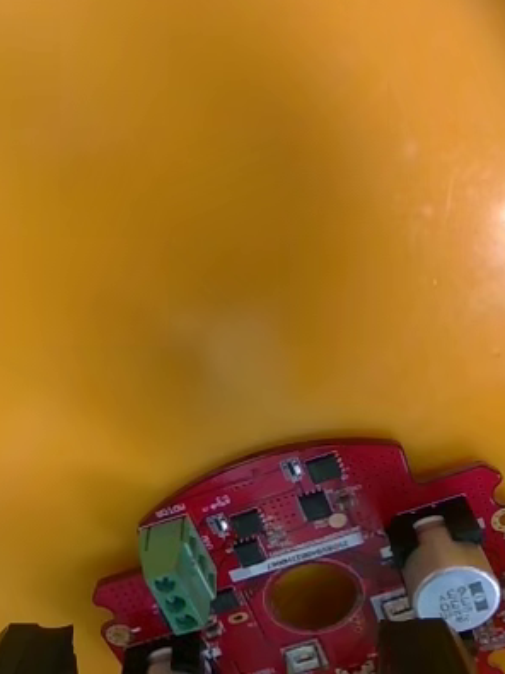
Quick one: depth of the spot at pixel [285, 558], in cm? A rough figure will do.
14 centimetres.
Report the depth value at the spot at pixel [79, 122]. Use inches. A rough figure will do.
4 inches.
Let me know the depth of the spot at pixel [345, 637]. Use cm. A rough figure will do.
15 centimetres.
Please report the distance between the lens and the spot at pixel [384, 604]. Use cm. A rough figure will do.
14 centimetres.
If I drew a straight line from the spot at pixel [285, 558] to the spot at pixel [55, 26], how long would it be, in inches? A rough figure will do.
4 inches.
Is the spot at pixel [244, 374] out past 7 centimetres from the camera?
Yes.
